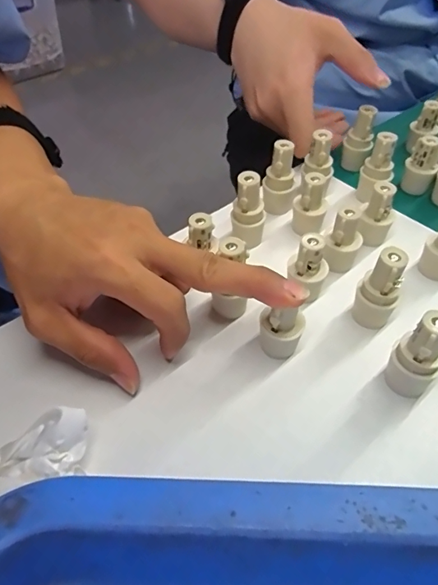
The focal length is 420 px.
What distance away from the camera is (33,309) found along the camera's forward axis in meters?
0.210

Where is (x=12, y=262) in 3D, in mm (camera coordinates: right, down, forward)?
(-107, -16, 216)

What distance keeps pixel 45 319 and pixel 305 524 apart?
5.73 inches

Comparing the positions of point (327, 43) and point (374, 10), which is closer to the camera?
point (327, 43)

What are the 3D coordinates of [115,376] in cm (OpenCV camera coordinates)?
(-5.3, 4.2, 22.0)

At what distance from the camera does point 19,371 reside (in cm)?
23.2

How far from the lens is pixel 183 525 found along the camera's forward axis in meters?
0.145

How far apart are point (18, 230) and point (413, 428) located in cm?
22.3

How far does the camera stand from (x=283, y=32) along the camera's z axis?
31.7 cm

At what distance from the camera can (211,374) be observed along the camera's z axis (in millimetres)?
232

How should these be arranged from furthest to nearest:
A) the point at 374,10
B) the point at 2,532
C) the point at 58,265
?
the point at 374,10 > the point at 58,265 > the point at 2,532

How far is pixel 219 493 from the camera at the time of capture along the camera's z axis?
15.2cm

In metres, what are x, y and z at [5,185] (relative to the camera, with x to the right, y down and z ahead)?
(-0.121, -0.061, 0.236)

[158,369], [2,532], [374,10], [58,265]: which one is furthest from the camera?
[374,10]

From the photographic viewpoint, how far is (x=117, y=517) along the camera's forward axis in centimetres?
14.6

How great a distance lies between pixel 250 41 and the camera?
0.332 metres

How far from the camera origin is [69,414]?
191 millimetres

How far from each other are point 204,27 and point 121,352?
33.0 cm

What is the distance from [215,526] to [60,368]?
128mm

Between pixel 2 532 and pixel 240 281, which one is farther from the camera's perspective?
pixel 240 281

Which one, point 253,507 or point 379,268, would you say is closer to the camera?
point 253,507

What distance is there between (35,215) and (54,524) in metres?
0.143

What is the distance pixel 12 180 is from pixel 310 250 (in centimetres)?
17.4
